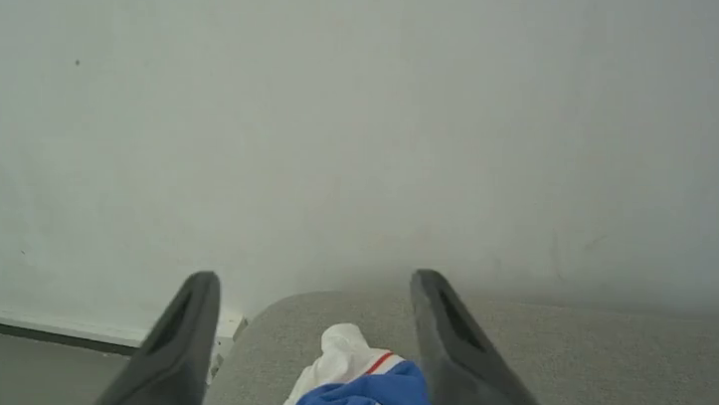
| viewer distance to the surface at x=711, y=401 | 358 millimetres |
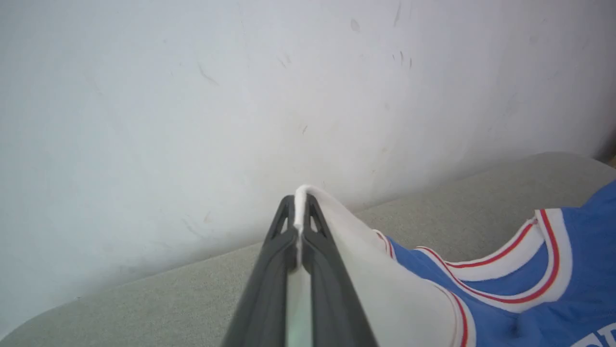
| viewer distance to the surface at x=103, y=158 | 325 millimetres |
